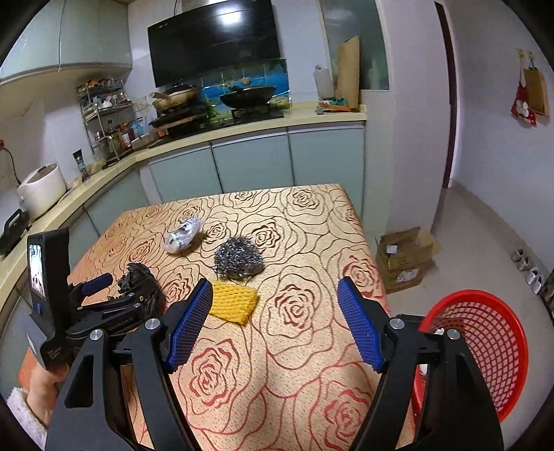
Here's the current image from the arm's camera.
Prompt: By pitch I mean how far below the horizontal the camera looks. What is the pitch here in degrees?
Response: 34 degrees

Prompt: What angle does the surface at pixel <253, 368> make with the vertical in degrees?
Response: 90 degrees

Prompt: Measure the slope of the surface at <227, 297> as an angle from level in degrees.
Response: 12 degrees

